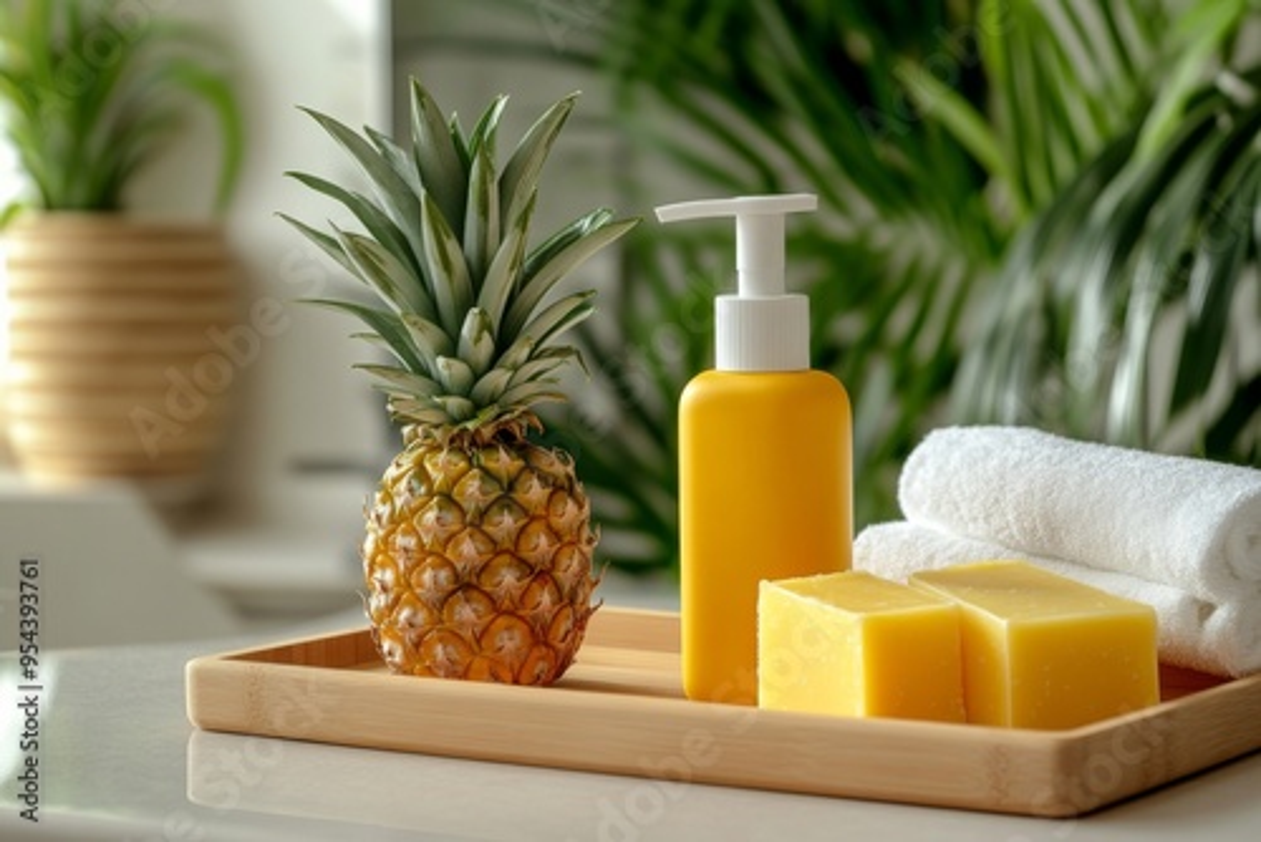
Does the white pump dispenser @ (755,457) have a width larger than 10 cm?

Nope.

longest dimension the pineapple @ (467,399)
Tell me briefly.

close to 22.0 cm

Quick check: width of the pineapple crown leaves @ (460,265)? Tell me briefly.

13.0 cm

